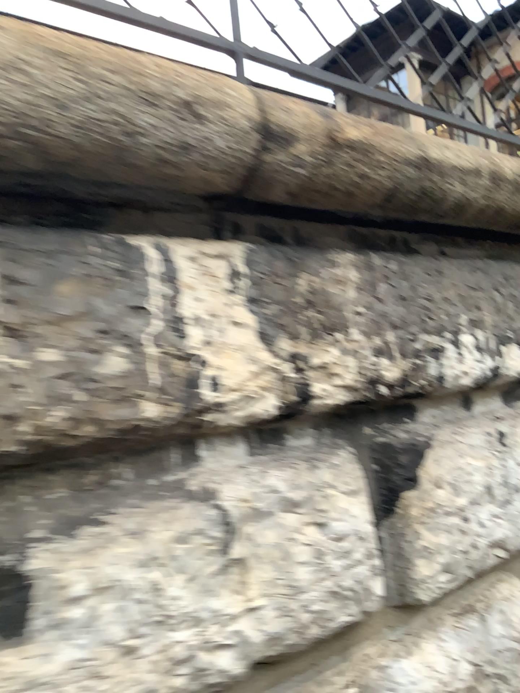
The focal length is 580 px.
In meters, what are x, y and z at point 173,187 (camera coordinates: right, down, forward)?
(-0.14, -0.25, 0.94)

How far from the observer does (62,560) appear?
2.59ft

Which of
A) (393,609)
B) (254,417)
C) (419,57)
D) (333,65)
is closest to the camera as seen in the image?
(254,417)

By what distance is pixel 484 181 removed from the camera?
1.35m

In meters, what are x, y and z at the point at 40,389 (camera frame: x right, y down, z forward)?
(-0.30, 0.07, 0.80)

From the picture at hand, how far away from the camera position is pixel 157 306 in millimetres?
935

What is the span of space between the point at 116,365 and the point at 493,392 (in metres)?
1.14

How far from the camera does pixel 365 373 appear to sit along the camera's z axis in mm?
1195

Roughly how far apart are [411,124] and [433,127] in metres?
0.09

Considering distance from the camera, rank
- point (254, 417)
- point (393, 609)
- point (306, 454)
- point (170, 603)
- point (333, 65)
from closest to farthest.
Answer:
1. point (170, 603)
2. point (254, 417)
3. point (306, 454)
4. point (393, 609)
5. point (333, 65)

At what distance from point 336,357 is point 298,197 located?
1.06ft

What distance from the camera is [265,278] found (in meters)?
1.08

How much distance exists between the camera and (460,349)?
4.67ft

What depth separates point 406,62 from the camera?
1.58 meters

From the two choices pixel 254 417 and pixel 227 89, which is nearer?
pixel 227 89

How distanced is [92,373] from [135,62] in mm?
454

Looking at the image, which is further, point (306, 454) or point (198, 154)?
point (306, 454)

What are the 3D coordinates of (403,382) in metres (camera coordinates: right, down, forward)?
(0.32, 0.09, 1.28)

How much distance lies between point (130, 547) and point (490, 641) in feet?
2.98

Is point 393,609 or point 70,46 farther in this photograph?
point 393,609

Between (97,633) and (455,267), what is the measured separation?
45.1 inches

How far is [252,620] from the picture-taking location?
94 cm

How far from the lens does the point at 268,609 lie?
0.97 m
